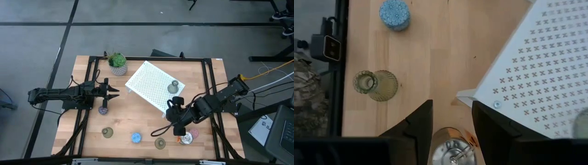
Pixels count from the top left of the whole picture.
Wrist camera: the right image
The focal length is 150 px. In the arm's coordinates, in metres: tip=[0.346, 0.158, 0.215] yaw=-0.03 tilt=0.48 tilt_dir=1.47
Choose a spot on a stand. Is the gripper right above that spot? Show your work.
Stand: pixel (542, 68)
Spot straight below the gripper: (441, 102)
Gap right in the picture ≈ 0.126 m
Gap up in the picture ≈ 0.046 m
Picture right, in the arm's axes = (cos(yaw), sin(yaw)) = (cos(-0.03), sin(-0.03)) = (1.000, -0.030)
Picture up, in the arm's axes = (-sin(yaw), cos(yaw)) = (0.030, 1.000)
Move = gap right × picture right + gap up × picture up = 0.126 × (1.000, -0.030) + 0.046 × (0.030, 1.000) = (0.127, 0.042) m
Goal = tip + move = (0.346, 0.158) + (0.127, 0.042) = (0.473, 0.200) m
Length of the move = √(0.127² + 0.042²) = 0.134 m
Lined up (within 0.02 m)? 0.134 ≥ 0.02, so no
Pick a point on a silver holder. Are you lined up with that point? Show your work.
Silver holder: pixel (452, 147)
Spot straight below the gripper: (441, 102)
Gap right in the picture ≈ 0.014 m
Gap up in the picture ≈ -0.072 m
Picture right, in the arm's axes = (cos(yaw), sin(yaw)) = (cos(-0.03), sin(-0.03)) = (1.000, -0.030)
Picture up, in the arm's axes = (-sin(yaw), cos(yaw)) = (0.030, 1.000)
Move = gap right × picture right + gap up × picture up = 0.014 × (1.000, -0.030) + (-0.072) × (0.030, 1.000) = (0.012, -0.072) m
Goal = tip + move = (0.346, 0.158) + (0.012, -0.072) = (0.358, 0.086) m
Length of the move = √(0.012² + (-0.072)²) = 0.073 m
Lined up (within 0.02 m)? 0.073 ≥ 0.02, so no
